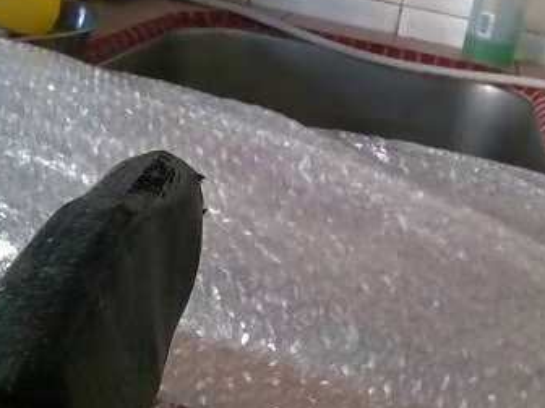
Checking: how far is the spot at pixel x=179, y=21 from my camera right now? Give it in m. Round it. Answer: 0.72
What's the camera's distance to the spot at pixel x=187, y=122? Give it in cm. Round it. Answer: 38
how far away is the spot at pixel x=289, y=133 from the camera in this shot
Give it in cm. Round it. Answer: 38
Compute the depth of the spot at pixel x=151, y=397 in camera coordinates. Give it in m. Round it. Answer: 0.09
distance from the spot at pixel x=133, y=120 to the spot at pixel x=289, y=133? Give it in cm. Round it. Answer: 9
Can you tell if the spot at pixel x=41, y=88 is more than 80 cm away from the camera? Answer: no
